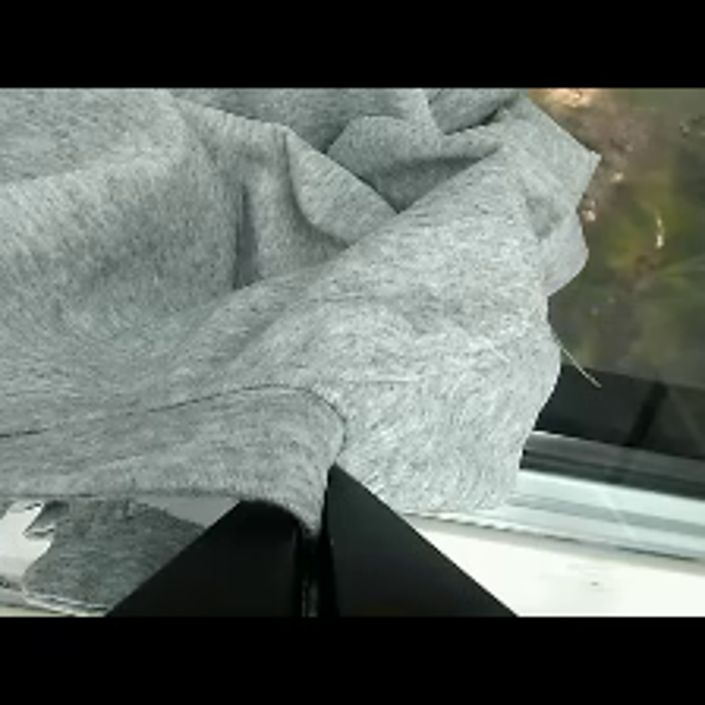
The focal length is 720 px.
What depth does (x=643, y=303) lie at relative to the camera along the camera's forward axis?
1.264ft

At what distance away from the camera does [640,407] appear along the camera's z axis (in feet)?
1.315

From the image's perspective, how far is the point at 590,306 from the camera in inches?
15.21

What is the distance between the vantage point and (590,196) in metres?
0.368

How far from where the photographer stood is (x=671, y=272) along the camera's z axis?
38.0 centimetres

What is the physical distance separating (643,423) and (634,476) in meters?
0.033

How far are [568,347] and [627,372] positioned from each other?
0.037m

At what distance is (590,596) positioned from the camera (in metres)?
0.438

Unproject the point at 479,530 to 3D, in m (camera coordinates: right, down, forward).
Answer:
(0.103, 0.082, 0.426)

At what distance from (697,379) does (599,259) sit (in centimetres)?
8.9

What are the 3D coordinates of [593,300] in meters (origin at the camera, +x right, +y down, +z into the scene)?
(0.154, -0.049, 0.385)

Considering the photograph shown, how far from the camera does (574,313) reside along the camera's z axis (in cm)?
38.7

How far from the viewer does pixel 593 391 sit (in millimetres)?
399

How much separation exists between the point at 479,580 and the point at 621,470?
10.5cm

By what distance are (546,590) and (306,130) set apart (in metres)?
0.302

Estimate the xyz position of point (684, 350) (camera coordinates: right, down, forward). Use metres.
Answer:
(0.206, -0.022, 0.392)

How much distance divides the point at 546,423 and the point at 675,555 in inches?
4.67

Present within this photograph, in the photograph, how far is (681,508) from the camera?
1.378 feet
